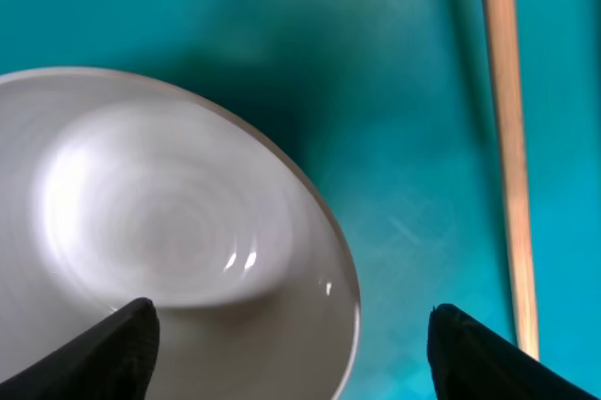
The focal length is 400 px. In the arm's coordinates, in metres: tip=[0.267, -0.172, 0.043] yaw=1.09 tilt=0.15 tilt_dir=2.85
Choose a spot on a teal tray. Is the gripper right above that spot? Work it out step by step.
Teal tray: at (328, 42)
Going straight down, the gripper lands at: (296, 246)
Offset right in the image ≈ 0.009 m
Offset up in the image ≈ 0.063 m
Image right, in the arm's axes = (cos(yaw), sin(yaw)) = (cos(1.09), sin(1.09)) = (0.462, 0.887)
Image up, in the arm's axes = (-sin(yaw), cos(yaw)) = (-0.887, 0.462)
Move = offset right × image right + offset up × image up = 0.009 × (0.462, 0.887) + 0.063 × (-0.887, 0.462) = (-0.052, 0.037) m
Target = tip + move = (0.267, -0.172) + (-0.052, 0.037) = (0.215, -0.135) m
Length of the move = √((-0.052)² + 0.037²) = 0.064 m
Lined up (within 0.02 m)? 0.064 ≥ 0.02, so no
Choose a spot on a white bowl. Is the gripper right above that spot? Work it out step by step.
White bowl: at (98, 194)
Going straight down, the gripper lands at: (296, 246)
Offset right in the image ≈ -0.066 m
Offset up in the image ≈ 0.015 m
Image right, in the arm's axes = (cos(yaw), sin(yaw)) = (cos(1.09), sin(1.09)) = (0.462, 0.887)
Image up, in the arm's axes = (-sin(yaw), cos(yaw)) = (-0.887, 0.462)
Move = offset right × image right + offset up × image up = -0.066 × (0.462, 0.887) + 0.015 × (-0.887, 0.462) = (-0.044, -0.052) m
Target = tip + move = (0.267, -0.172) + (-0.044, -0.052) = (0.223, -0.224) m
Length of the move = √((-0.044)² + (-0.052)²) = 0.068 m
Lined up (within 0.02 m)? 0.068 ≥ 0.02, so no
